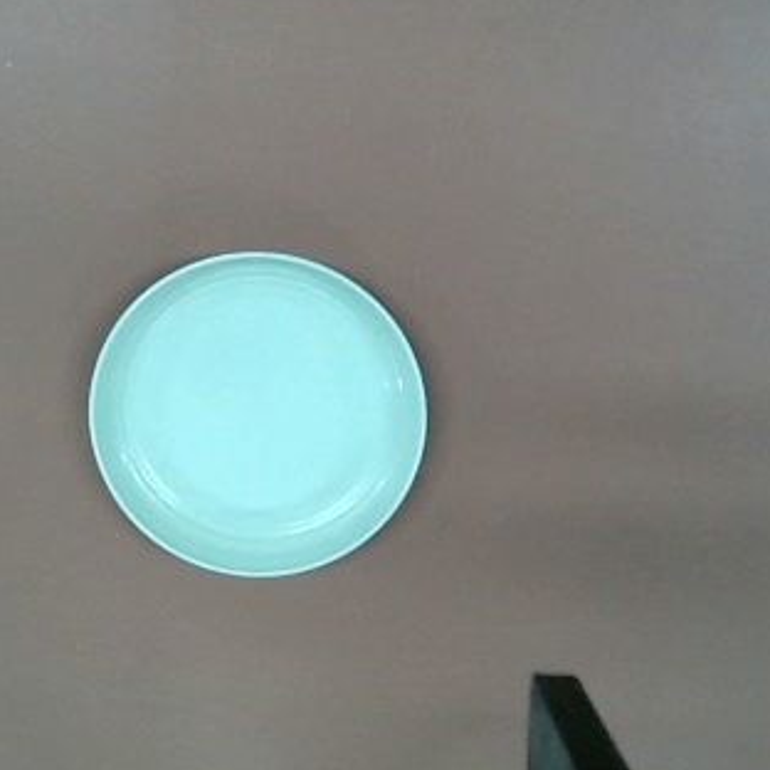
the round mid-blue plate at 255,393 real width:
20 centimetres
